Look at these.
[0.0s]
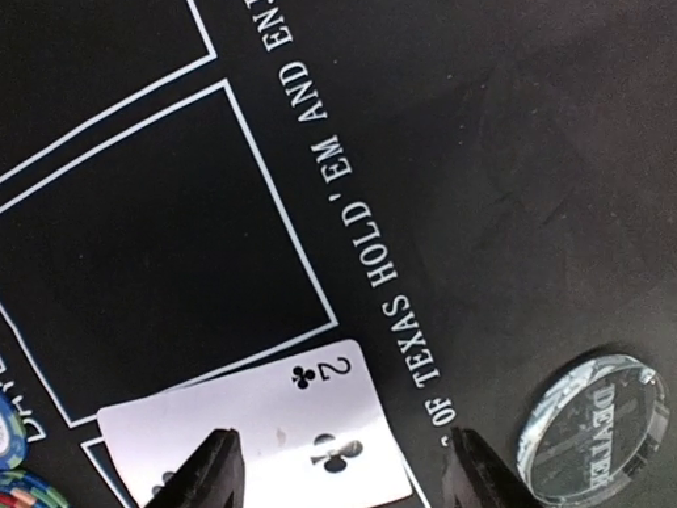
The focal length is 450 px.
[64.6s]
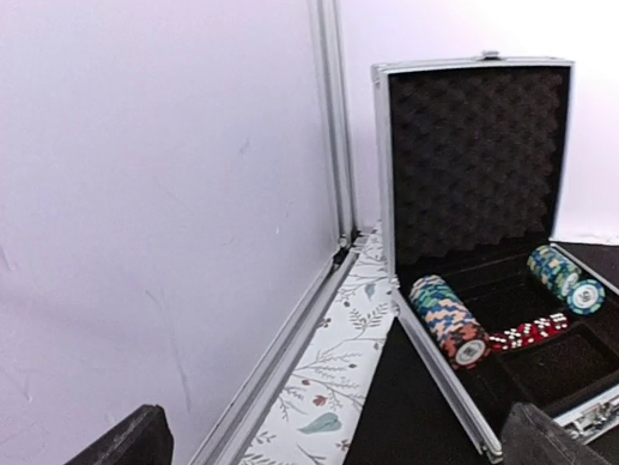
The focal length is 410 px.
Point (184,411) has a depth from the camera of 311 mm.
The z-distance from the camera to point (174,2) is 254 mm.
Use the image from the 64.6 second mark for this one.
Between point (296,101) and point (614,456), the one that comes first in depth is point (614,456).
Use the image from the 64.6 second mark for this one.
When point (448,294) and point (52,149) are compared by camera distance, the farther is point (448,294).
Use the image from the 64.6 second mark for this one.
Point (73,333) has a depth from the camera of 220 mm.
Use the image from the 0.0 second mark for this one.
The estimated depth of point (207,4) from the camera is 100 mm.
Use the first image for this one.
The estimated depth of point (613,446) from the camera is 128 mm.
